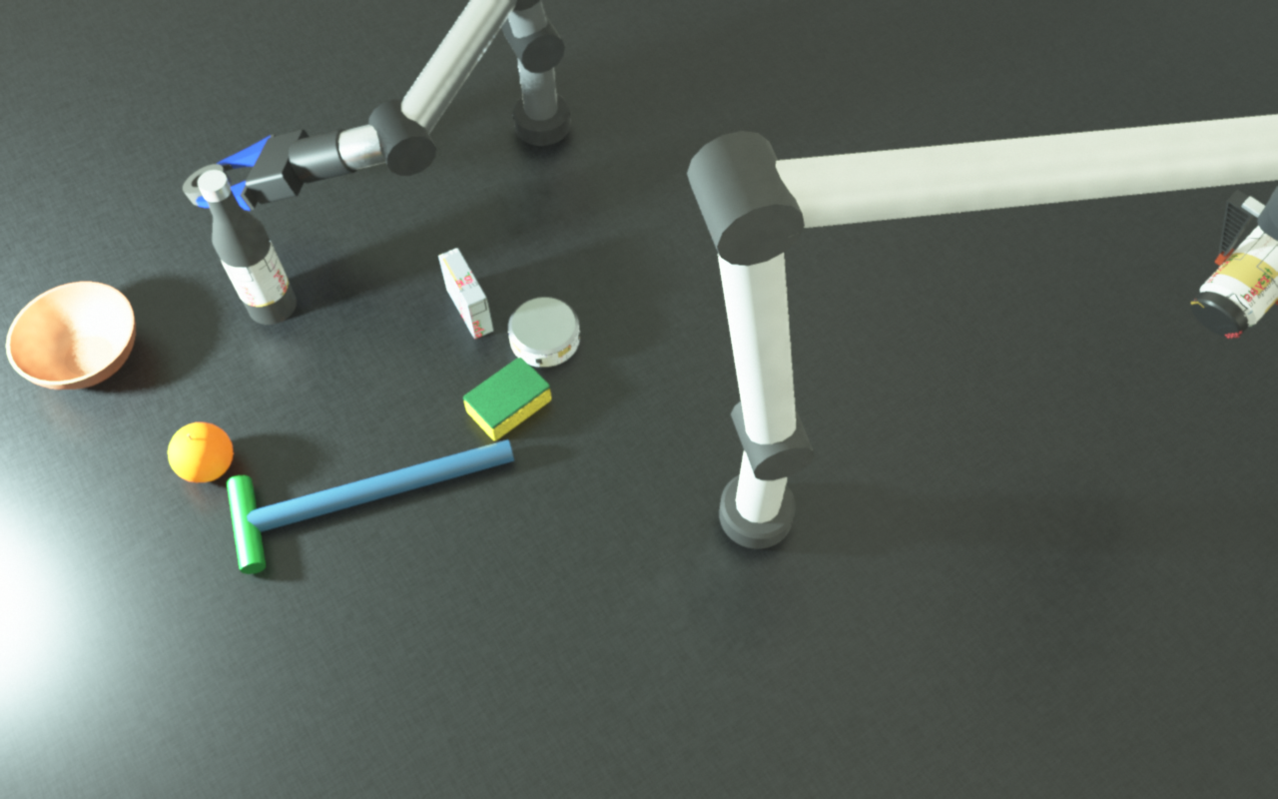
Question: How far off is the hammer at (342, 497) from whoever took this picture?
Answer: 1.26m

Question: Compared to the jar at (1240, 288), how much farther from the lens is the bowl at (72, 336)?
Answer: 0.31m

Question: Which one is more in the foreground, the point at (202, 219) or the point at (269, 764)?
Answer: the point at (269, 764)

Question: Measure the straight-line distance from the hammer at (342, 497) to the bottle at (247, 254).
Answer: 0.30m

